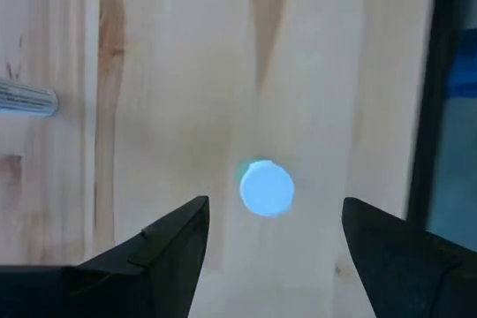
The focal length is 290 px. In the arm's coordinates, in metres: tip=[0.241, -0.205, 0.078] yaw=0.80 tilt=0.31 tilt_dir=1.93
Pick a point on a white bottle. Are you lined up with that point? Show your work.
White bottle: at (1, 95)
Where the gripper would land: (258, 186)
Gap right in the image ≈ -0.124 m
Gap up in the image ≈ 0.049 m
Image right, in the arm's axes = (cos(yaw), sin(yaw)) = (cos(0.80), sin(0.80)) = (0.697, 0.717)
Image up, in the arm's axes = (-sin(yaw), cos(yaw)) = (-0.717, 0.697)
Move = gap right × image right + gap up × image up = -0.124 × (0.697, 0.717) + 0.049 × (-0.717, 0.697) = (-0.122, -0.055) m
Goal = tip + move = (0.241, -0.205) + (-0.122, -0.055) = (0.119, -0.260) m
Length of the move = √((-0.122)² + (-0.055)²) = 0.134 m
Lined up (within 0.02 m)? 0.134 ≥ 0.02, so no
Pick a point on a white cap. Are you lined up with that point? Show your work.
White cap: at (266, 182)
Where the gripper would land: (258, 186)
Gap right in the image ≈ 0.004 m
Gap up in the image ≈ 0.003 m
Image right, in the arm's axes = (cos(yaw), sin(yaw)) = (cos(0.80), sin(0.80)) = (0.697, 0.717)
Image up, in the arm's axes = (-sin(yaw), cos(yaw)) = (-0.717, 0.697)
Move = gap right × image right + gap up × image up = 0.004 × (0.697, 0.717) + 0.003 × (-0.717, 0.697) = (0.001, 0.005) m
Goal = tip + move = (0.241, -0.205) + (0.001, 0.005) = (0.242, -0.200) m
Length of the move = √(0.001² + 0.005²) = 0.005 m
Lined up (within 0.02 m)? 0.005 < 0.02, so yes
